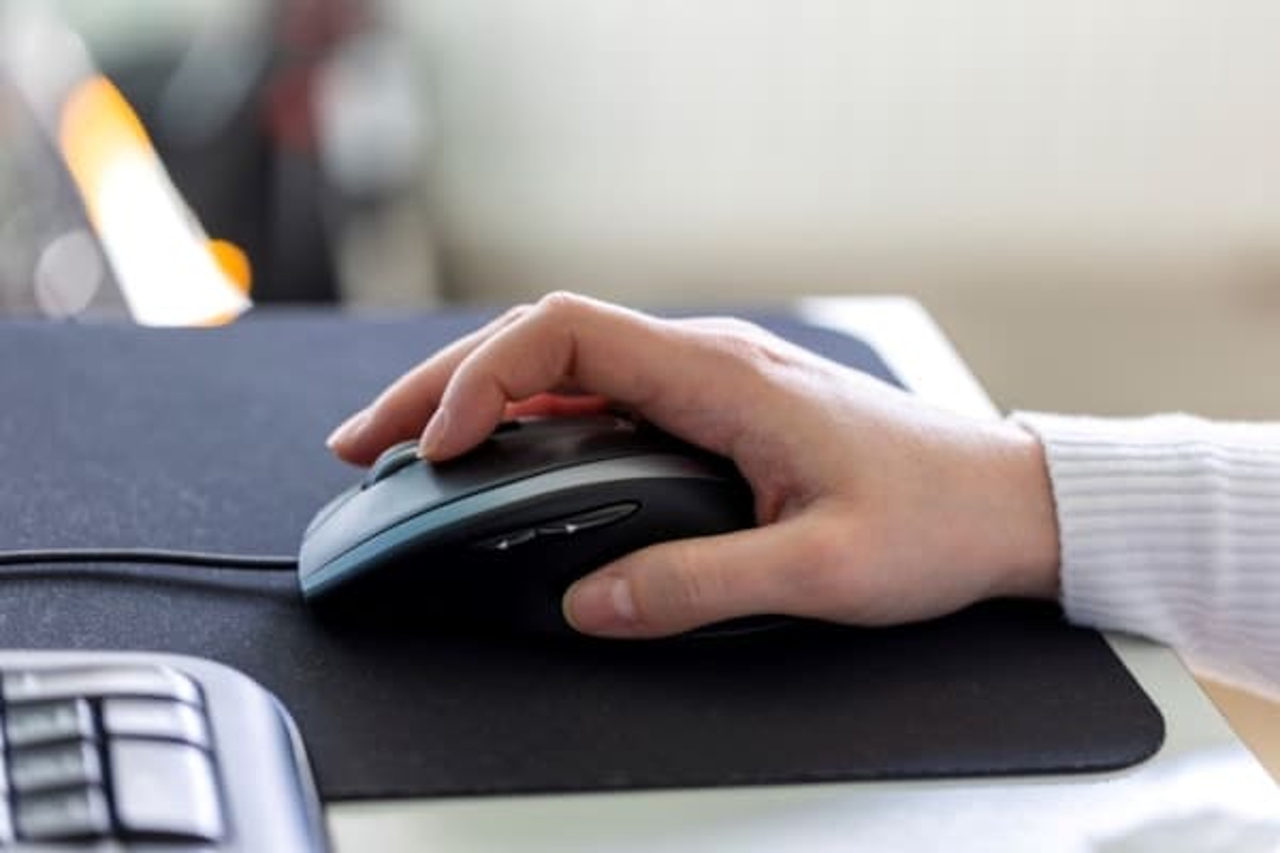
Query: What distance is there between the black computer mouse at pixel 513,521 and the keyboard key at pixel 165,790 (centimetres)? Just the number.
Result: 13.4
Query: The keyboard key at pixel 165,790 and the black computer mouse at pixel 513,521: which is further from the camera?
Result: black computer mouse
Query: Does the keyboard key at pixel 165,790 surpass 1 cm in width?
Result: yep
